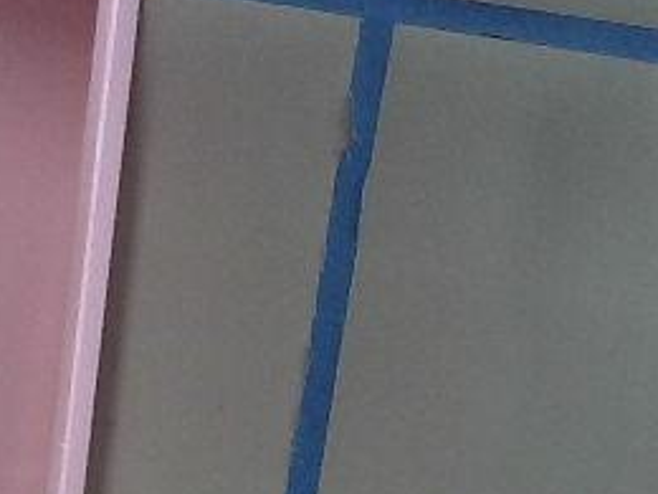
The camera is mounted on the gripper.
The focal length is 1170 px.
Give me the range from the camera to the spot at (173, 216). No need to be exact.
Answer: 36 cm
Give me the range from the camera to the spot at (522, 117). No need to be exact.
Answer: 37 cm
Give me the range from the camera to the spot at (517, 252). No need to be exact.
Answer: 37 cm
Give me the range from the camera to the spot at (193, 64). No need to be exact.
Answer: 36 cm
Give me the range from the camera to the spot at (322, 330). No need to be exact.
Answer: 36 cm
Give me the range from the camera to the spot at (148, 350). No need to be exact.
Answer: 36 cm
In this picture, how far from the camera is the spot at (616, 29)? No need to be exact.
Answer: 37 cm
Find the distance between the spot at (322, 330) and the spot at (522, 117). No need to be exact.
Answer: 9 cm
